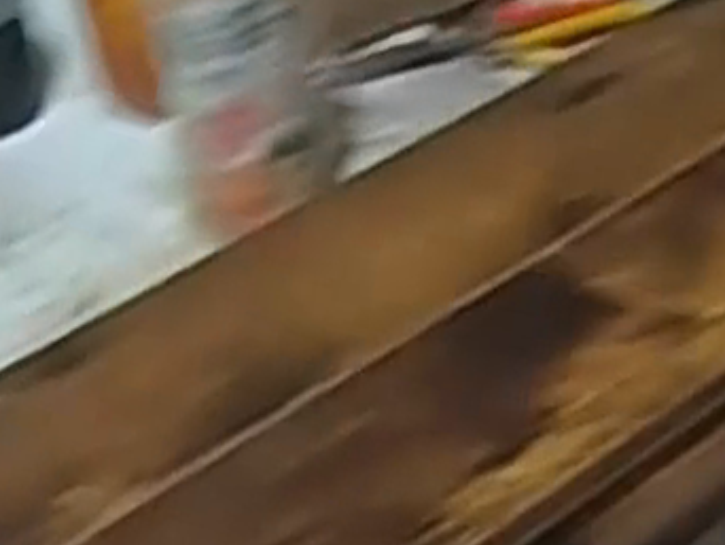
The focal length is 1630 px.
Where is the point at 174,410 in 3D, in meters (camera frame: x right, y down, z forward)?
(-0.062, 0.046, 0.549)

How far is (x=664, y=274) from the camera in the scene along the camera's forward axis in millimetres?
576

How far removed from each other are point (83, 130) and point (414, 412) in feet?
1.26

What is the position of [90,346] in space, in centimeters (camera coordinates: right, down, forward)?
(-9.6, 2.6, 57.8)

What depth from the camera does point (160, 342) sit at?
57.2 centimetres

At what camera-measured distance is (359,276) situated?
59.4 centimetres

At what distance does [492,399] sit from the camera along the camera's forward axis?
0.54 metres

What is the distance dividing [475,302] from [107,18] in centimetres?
31.5

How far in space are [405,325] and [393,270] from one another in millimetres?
29

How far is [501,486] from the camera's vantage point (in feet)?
1.68

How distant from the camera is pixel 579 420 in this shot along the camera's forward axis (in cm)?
52.6

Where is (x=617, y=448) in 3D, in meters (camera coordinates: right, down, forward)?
(0.083, 0.057, 0.527)

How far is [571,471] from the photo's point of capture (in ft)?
1.70

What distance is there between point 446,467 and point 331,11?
0.40 metres

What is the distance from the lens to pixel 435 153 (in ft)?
2.13

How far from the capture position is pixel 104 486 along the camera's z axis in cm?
52.8

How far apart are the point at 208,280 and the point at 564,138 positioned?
0.16 meters

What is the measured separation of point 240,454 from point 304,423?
0.079 feet
